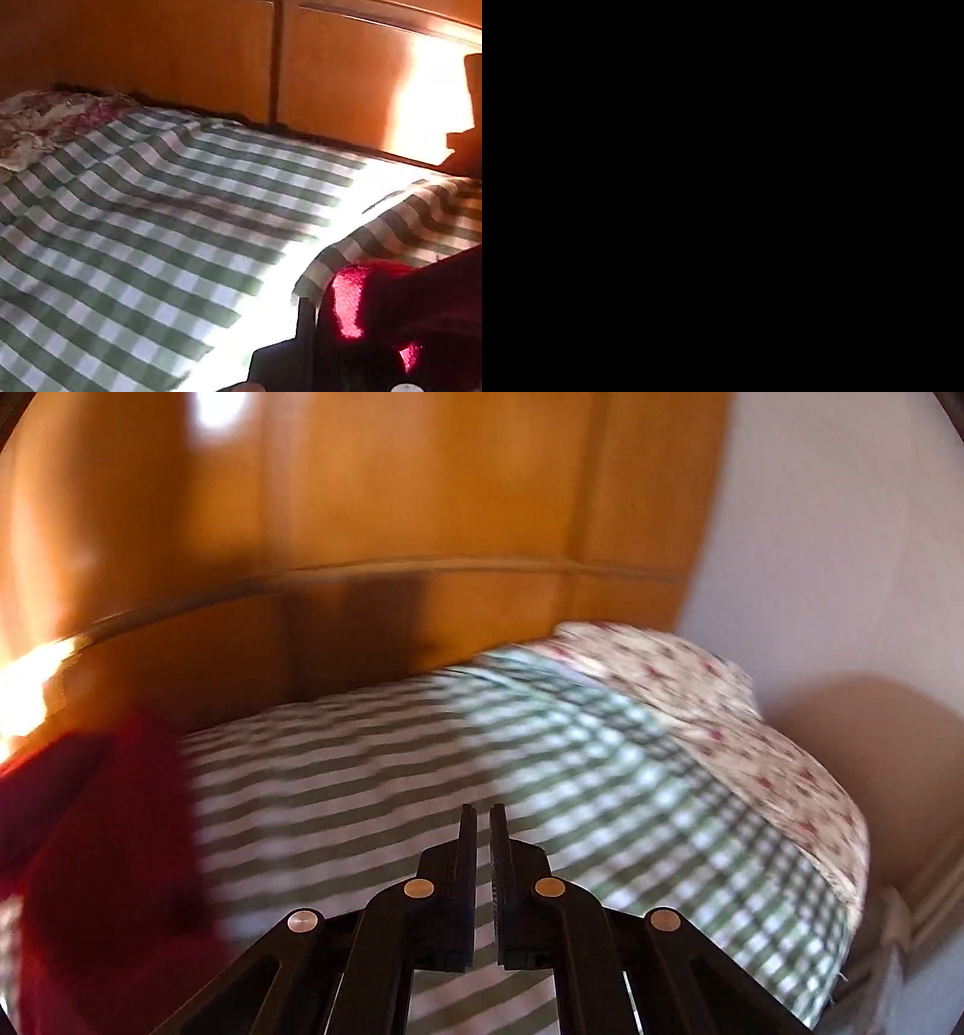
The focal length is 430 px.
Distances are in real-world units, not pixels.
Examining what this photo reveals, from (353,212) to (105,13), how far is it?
1.224ft

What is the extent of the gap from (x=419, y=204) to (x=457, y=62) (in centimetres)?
13.2

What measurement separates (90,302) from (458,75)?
350mm

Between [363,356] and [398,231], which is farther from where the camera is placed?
[398,231]

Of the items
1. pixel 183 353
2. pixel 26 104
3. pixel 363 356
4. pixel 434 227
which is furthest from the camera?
pixel 26 104

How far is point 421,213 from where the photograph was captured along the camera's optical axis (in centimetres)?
33.3

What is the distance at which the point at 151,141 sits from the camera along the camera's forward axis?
41.9 cm

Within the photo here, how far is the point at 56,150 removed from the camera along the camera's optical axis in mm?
405

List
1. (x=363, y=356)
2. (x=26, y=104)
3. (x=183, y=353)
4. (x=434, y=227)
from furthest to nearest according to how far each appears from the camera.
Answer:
(x=26, y=104)
(x=434, y=227)
(x=183, y=353)
(x=363, y=356)

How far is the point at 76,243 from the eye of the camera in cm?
31.6

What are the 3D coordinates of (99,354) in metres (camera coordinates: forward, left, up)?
(0.246, 0.092, -0.098)

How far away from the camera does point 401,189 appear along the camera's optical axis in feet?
1.199

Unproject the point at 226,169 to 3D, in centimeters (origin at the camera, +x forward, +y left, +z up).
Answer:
(39.4, 1.4, 2.4)

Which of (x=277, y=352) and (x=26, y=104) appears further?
(x=26, y=104)

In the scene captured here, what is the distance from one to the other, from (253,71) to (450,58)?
0.196 meters

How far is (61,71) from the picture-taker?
554 mm

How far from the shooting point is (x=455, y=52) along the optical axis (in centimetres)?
32.1

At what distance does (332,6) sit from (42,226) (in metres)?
0.312

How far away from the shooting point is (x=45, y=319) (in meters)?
0.263

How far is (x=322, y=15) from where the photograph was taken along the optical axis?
0.356 m

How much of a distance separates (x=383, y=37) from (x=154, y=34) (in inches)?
9.98

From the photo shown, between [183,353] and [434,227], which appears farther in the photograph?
[434,227]

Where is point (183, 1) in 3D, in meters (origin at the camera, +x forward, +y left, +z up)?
(0.415, 0.067, 0.203)
